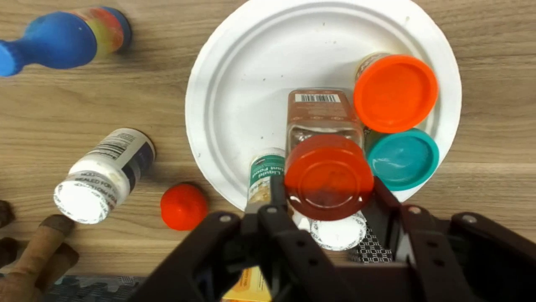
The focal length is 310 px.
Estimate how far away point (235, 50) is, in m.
0.224
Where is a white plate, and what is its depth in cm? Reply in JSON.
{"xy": [260, 63], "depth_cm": 24.2}
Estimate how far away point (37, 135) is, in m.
0.294
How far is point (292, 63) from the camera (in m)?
0.243
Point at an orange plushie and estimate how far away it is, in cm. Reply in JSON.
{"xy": [183, 207], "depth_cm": 27.6}
